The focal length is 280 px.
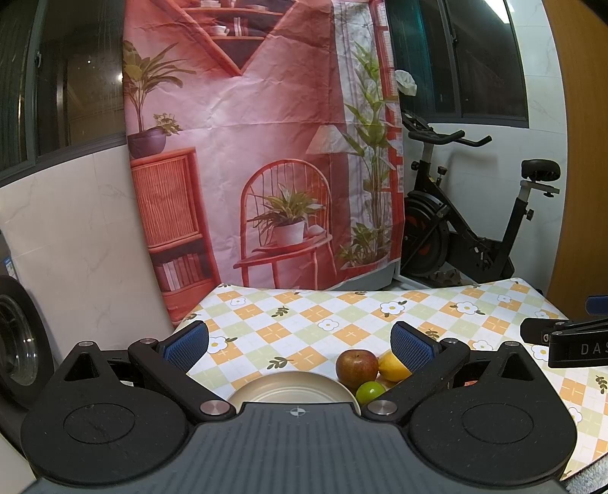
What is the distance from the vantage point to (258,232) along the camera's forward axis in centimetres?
105.0

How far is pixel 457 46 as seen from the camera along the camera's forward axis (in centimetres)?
122.6

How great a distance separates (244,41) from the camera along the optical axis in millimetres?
793

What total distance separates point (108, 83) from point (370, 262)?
5.162ft

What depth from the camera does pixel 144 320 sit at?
115.5cm

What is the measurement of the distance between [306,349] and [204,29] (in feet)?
3.381

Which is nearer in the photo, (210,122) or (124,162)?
(210,122)

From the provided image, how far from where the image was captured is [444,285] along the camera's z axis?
1576 mm

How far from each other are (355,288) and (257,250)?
604 mm

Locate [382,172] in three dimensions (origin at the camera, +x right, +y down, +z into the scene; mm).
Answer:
(420, -416, 1328)

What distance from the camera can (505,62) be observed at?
1.012 meters

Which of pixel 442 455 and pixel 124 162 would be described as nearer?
pixel 442 455

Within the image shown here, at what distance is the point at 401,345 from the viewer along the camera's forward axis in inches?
4.72

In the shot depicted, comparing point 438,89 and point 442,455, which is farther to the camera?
point 438,89

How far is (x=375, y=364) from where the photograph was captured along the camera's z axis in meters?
0.399

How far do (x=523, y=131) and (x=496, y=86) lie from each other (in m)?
0.352

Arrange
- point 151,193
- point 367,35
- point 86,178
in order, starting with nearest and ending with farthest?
1. point 151,193
2. point 86,178
3. point 367,35

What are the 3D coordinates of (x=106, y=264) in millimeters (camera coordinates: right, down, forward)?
(-810, 33, 1008)

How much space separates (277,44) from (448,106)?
1253mm

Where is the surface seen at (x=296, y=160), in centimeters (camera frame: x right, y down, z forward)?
(-0.5, -36.8, 105.2)

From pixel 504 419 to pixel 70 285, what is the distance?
1344mm

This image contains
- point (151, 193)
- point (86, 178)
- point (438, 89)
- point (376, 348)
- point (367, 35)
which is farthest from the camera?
point (438, 89)

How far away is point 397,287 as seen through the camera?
5.270ft
